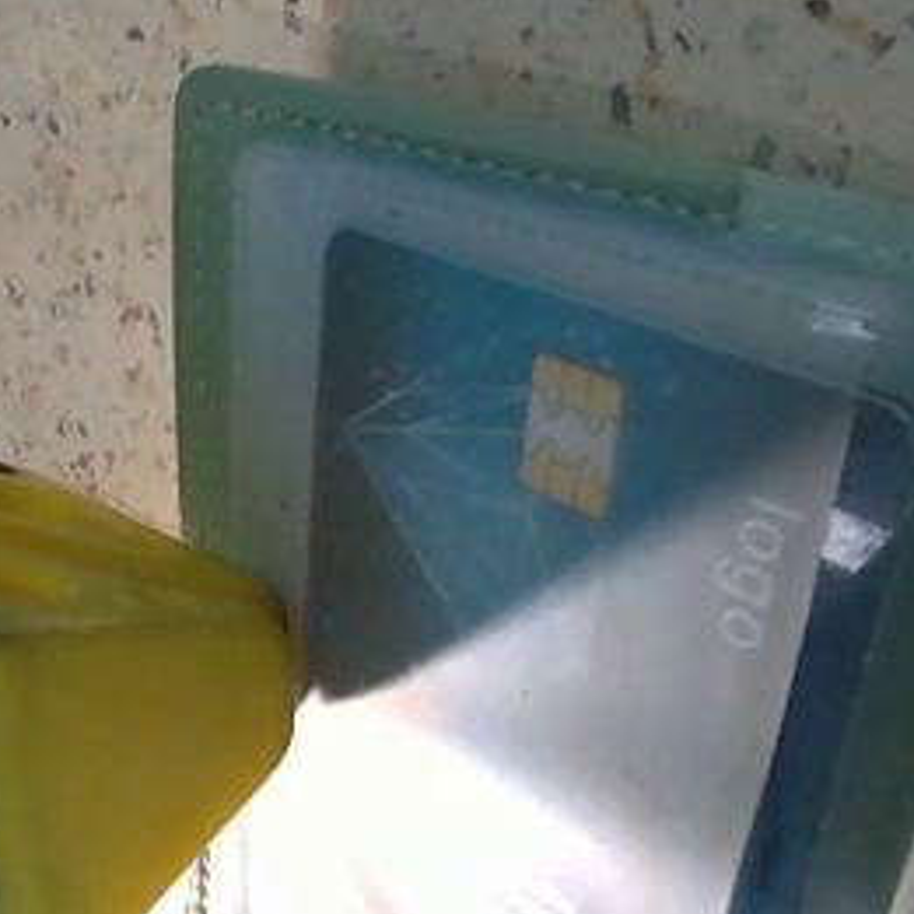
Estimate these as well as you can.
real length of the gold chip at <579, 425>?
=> 1.1 cm.
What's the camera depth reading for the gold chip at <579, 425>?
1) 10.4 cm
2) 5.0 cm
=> 1
